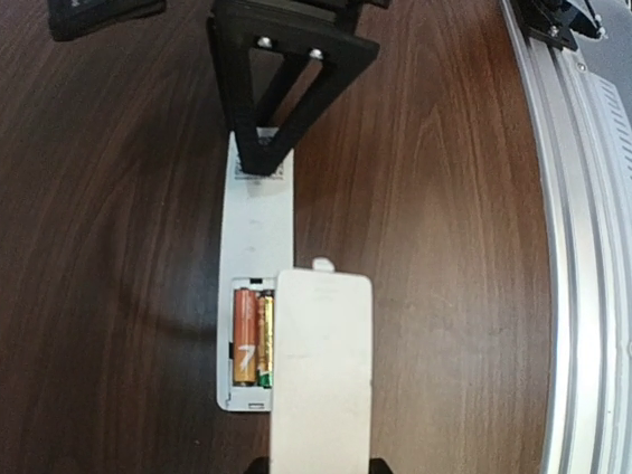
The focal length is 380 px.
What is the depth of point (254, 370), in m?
0.165
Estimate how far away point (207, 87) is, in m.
0.230
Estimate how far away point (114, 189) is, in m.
0.205
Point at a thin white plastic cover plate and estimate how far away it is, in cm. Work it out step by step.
Location: (323, 307)
Edges: (273, 396), (371, 398)
Size in pixels = √((371 - 273)² + (398 - 396)²) = 98 px
Real size ≈ 2.3 cm
Distance from the camera = focal length × real size / size in pixels = 380 × 2.3 / 98 = 8.9 cm
